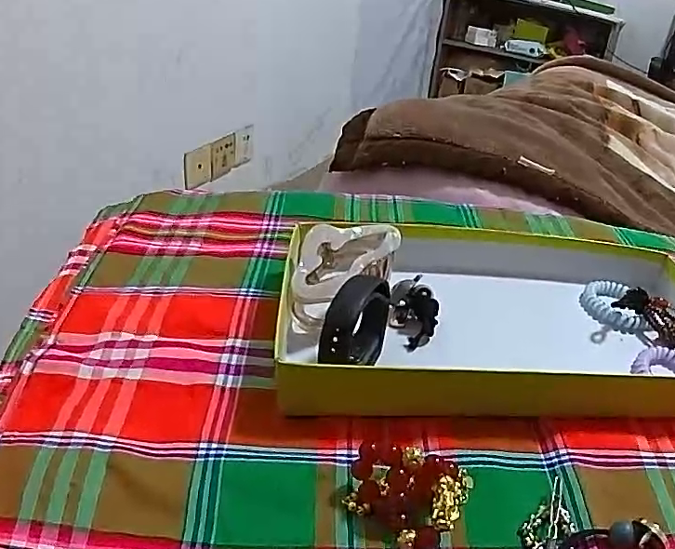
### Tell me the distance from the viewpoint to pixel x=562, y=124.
Approx. 73.5 cm.

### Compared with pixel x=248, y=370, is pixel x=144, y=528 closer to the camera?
Yes.

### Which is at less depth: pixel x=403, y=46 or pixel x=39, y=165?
Pixel x=39, y=165.

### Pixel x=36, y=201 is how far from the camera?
Approx. 89.8 cm.

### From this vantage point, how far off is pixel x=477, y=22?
Approx. 230.8 cm.

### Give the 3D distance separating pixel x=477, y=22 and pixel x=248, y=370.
Approx. 240.3 cm.

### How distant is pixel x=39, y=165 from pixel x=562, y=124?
Approx. 82.3 cm.

